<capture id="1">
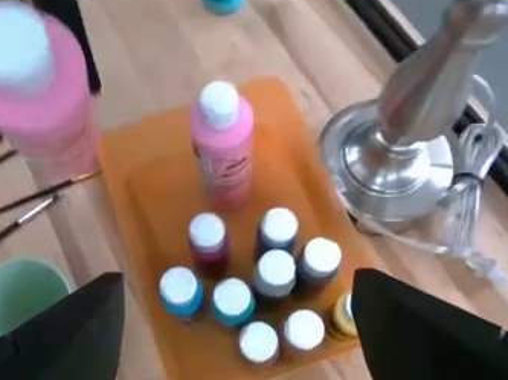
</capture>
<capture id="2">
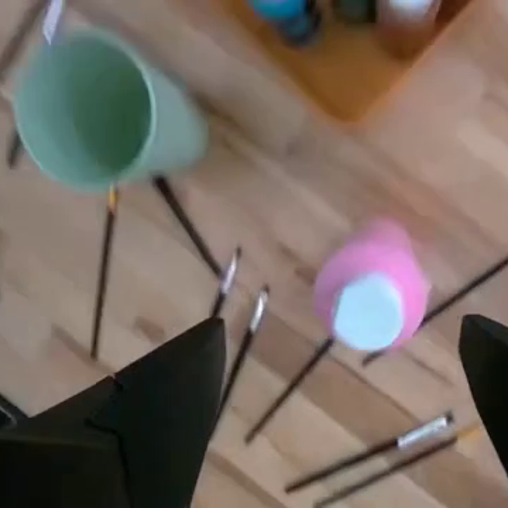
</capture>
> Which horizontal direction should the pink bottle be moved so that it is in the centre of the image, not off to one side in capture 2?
left
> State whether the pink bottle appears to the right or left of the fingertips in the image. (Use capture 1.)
left
